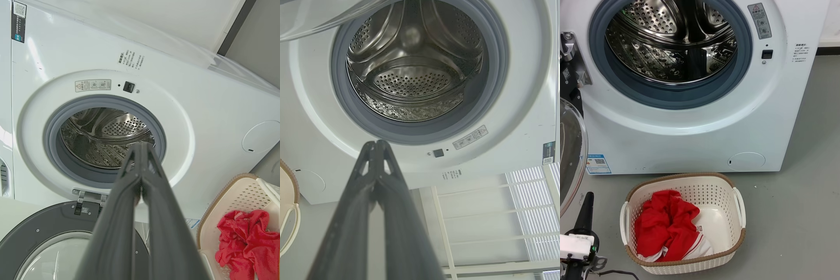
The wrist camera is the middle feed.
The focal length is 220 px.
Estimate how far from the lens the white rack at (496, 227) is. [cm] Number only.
165
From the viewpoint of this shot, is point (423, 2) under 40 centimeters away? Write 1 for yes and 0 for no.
0
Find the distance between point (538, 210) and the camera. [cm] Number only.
162
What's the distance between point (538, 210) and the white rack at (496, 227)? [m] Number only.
0.31
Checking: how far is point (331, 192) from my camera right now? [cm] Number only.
64
